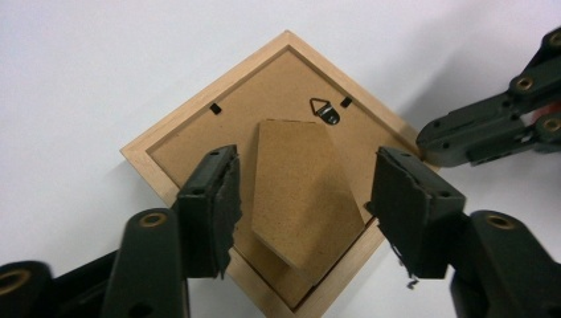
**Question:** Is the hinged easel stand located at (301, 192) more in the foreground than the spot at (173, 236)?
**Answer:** No

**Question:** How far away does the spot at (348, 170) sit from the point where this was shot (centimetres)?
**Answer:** 14.9 centimetres

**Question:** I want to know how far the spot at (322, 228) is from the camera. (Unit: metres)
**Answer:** 0.113 metres

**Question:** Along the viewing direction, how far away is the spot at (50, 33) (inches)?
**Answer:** 7.9 inches

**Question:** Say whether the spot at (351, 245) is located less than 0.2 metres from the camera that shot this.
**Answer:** Yes

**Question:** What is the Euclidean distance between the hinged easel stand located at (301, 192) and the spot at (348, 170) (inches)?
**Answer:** 1.6 inches

